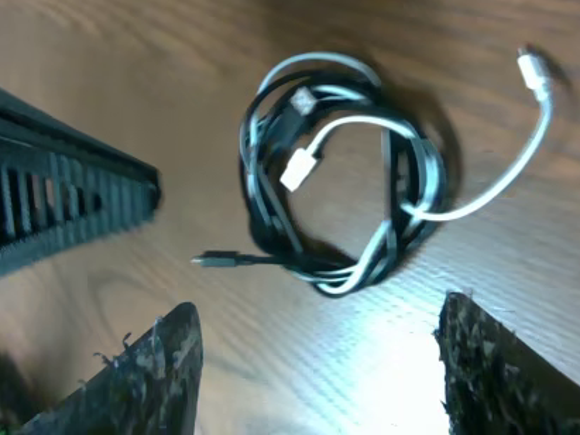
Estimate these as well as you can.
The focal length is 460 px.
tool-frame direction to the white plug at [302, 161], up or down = down
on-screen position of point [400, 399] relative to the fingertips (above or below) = below
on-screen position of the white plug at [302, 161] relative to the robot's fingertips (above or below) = above
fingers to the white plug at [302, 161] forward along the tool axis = 18.8 cm
